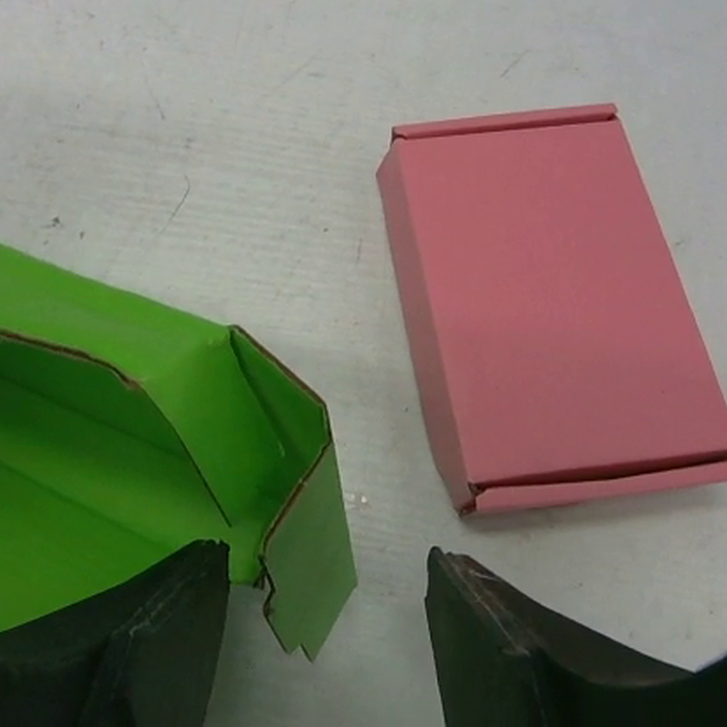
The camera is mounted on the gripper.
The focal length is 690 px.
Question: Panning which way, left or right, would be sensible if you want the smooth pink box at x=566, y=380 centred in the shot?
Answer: right

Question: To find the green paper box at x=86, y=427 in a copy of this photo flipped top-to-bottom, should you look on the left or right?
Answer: left

